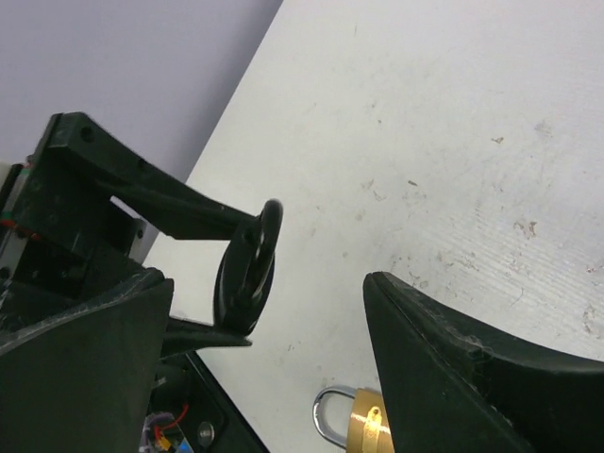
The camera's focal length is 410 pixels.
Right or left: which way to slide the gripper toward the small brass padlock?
Right
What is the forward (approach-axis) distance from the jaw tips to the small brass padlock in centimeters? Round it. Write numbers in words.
Two centimetres
